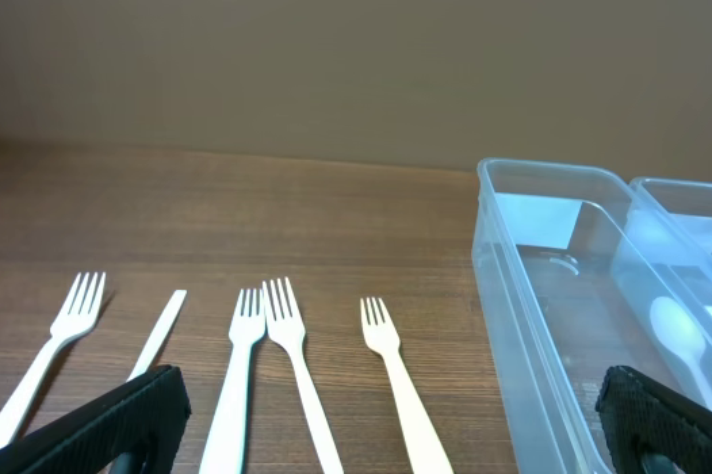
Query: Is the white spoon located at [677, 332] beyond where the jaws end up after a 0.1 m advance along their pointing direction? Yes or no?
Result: Yes.
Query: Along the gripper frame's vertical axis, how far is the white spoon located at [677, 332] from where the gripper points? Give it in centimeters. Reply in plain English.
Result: The gripper's vertical error to the white spoon located at [677, 332], expressed in its own frame, is 14.5 cm down.
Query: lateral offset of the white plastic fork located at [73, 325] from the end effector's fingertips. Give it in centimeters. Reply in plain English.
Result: Measured left/right from the fingertips, the white plastic fork located at [73, 325] sits 23.9 cm to the left.
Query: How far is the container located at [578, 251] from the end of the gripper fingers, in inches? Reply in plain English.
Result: From the fingertips, the distance to the container located at [578, 251] comes to 15.7 in.
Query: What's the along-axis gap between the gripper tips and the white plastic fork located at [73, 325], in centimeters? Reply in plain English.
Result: Projected onto the approach axis, the distance from the fingertips to the white plastic fork located at [73, 325] comes to 18.7 cm.
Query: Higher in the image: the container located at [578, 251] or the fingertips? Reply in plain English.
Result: The container located at [578, 251] is higher in the image.
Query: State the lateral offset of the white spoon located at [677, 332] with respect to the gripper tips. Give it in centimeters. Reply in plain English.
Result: Centering the tool tip on the white spoon located at [677, 332] calls for a sideways translation of 21.6 cm to the right.
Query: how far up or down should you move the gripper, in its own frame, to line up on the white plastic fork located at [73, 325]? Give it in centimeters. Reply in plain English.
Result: The gripper's vertical error to the white plastic fork located at [73, 325], expressed in its own frame, is 13.2 cm down.
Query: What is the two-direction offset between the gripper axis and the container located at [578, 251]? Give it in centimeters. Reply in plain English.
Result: To center the container located at [578, 251] on the tool axis, the gripper moves 18.5 cm to the right and 14.3 cm down.
